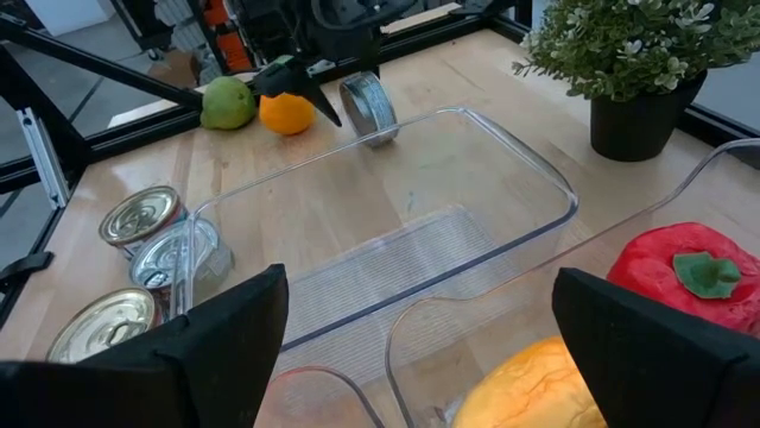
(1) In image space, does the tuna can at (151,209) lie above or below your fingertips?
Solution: above
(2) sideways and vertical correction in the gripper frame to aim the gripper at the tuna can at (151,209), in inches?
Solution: left: 10.1 inches, down: 3.2 inches
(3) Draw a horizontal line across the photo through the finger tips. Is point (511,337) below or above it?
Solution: below
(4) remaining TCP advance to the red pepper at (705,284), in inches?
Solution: roughly 2.8 inches
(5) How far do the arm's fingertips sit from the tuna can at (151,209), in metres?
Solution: roughly 0.395 metres
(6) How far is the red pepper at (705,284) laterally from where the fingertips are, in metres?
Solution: right: 0.151 metres
